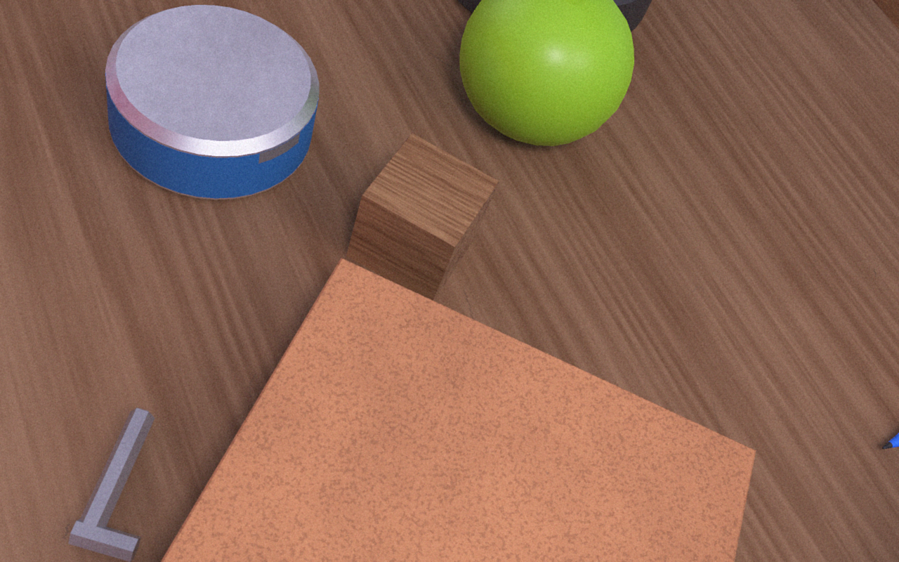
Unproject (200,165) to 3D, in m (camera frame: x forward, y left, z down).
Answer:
(0.380, 0.097, -0.045)

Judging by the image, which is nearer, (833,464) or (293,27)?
(833,464)

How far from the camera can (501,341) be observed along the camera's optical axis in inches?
13.71

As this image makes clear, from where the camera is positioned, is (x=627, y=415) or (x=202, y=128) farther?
(x=202, y=128)

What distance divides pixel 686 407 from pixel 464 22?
0.230 metres

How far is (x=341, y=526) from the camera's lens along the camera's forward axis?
0.296 meters

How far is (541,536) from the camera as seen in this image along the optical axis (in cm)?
31.0

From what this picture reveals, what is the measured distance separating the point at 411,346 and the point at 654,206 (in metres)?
0.175

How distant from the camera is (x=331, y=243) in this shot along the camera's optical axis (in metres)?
0.404

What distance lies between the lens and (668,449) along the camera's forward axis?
1.113 feet

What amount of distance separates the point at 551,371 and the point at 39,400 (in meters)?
0.178

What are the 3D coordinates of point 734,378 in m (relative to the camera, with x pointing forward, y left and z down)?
(0.415, -0.121, 0.042)

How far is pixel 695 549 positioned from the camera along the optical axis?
0.320 m

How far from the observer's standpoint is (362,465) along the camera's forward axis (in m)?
0.309

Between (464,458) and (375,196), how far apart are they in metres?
0.109

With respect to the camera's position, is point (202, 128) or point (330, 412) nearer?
point (330, 412)

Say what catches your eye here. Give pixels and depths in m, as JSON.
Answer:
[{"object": "can", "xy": [211, 101], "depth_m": 0.386}, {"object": "hex key", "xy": [110, 492], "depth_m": 0.318}]

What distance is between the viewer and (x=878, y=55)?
1.889ft
